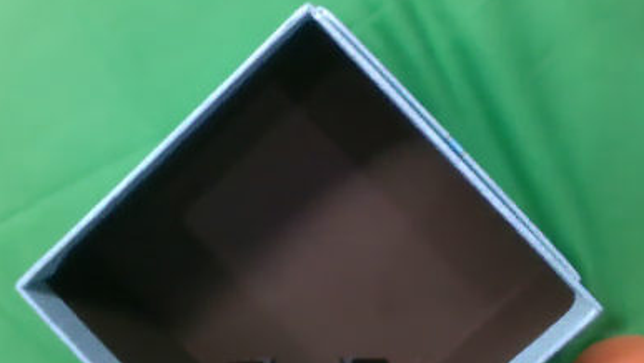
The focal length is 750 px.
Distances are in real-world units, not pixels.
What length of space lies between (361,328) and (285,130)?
0.307 ft

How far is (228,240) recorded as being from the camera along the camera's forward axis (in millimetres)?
335

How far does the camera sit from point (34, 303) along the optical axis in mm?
268

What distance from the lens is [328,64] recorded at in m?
0.328

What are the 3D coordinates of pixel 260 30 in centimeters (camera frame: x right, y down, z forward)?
(-2.7, -6.7, 33.3)

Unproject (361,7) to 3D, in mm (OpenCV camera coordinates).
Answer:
(18, -77, 329)

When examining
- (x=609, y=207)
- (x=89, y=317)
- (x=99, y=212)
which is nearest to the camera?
(x=99, y=212)

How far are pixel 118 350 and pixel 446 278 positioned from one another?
0.140m

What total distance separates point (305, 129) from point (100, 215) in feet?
0.327

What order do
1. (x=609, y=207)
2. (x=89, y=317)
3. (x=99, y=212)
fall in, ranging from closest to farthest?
(x=99, y=212) < (x=89, y=317) < (x=609, y=207)

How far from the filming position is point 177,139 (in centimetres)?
26.7

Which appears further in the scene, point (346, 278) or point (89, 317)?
point (346, 278)

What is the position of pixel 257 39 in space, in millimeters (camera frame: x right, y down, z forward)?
(-29, -63, 333)

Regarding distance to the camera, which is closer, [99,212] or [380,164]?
[99,212]

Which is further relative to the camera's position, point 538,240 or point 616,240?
point 616,240

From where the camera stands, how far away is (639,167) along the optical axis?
0.324 m

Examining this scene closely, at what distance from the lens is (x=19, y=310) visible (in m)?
0.347

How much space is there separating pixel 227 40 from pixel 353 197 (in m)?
0.090

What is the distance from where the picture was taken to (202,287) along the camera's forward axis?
1.103 ft

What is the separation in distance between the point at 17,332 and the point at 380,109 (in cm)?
19.4

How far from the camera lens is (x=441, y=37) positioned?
327mm

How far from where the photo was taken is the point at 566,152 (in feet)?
1.068

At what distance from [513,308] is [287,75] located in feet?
0.464
